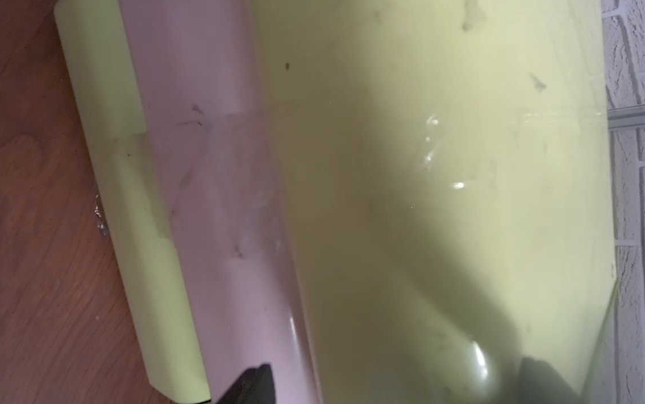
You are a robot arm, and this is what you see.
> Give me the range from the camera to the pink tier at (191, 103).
Approx. 5.2 inches
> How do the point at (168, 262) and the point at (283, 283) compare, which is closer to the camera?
The point at (283, 283)
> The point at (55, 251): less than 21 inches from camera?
Yes
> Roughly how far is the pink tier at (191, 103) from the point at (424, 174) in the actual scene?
Approx. 3.4 inches
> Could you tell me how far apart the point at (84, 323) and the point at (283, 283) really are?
Approx. 6.2 inches
